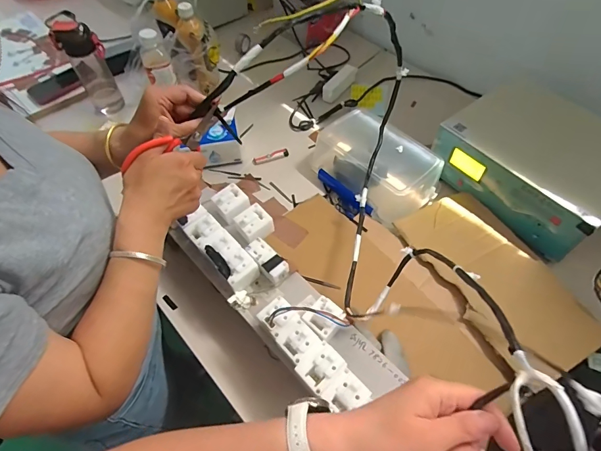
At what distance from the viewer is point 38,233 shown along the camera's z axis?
0.363m

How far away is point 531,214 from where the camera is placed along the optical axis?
66.5cm

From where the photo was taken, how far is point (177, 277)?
697mm

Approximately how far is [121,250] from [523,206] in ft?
2.154

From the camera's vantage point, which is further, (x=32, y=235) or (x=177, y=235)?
(x=177, y=235)

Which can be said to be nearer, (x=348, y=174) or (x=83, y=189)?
(x=83, y=189)

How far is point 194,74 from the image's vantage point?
92.6 cm

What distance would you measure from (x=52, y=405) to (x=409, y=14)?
3.697 ft

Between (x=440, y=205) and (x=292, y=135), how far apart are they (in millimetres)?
385

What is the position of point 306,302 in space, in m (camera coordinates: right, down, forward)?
(0.009, 0.119, 0.580)

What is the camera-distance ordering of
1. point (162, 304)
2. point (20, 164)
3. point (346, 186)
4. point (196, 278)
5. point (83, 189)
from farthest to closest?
point (346, 186)
point (196, 278)
point (162, 304)
point (83, 189)
point (20, 164)

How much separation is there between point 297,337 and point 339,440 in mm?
227

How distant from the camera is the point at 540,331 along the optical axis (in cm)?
61.3

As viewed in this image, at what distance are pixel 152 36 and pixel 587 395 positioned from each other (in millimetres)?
942

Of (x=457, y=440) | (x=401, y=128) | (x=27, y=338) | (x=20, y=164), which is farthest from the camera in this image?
(x=401, y=128)

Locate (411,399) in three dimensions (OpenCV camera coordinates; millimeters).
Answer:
(86, 134, 287)

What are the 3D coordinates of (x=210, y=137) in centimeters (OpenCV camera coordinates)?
(-19.0, -18.4, 78.2)

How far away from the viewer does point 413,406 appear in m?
0.283

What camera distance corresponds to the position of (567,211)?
60.5cm

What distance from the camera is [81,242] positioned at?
395mm

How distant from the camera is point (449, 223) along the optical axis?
70.9cm

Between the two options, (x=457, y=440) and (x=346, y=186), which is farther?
(x=346, y=186)

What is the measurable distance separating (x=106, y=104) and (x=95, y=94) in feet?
0.103
